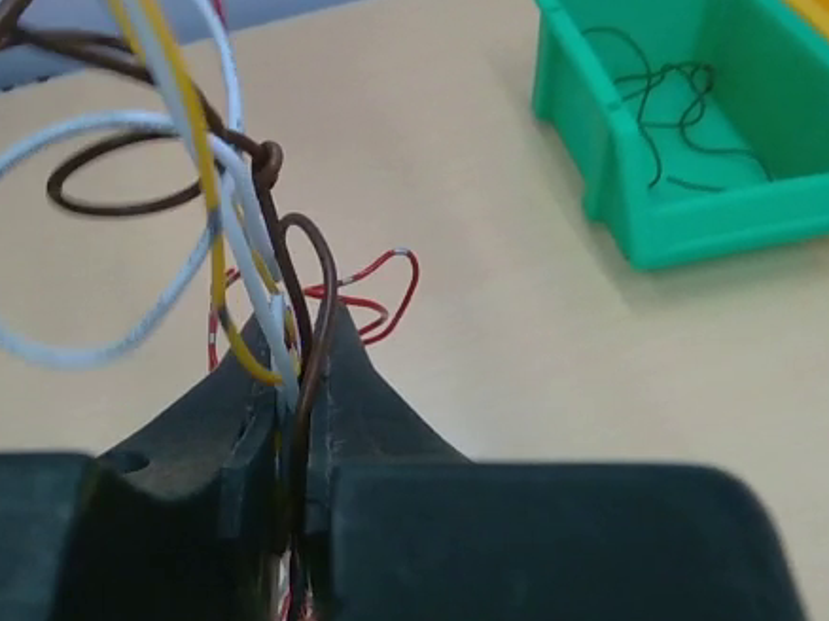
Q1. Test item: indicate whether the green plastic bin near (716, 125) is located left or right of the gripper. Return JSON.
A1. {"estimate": "right"}

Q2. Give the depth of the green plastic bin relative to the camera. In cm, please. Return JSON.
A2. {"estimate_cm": 43.9}

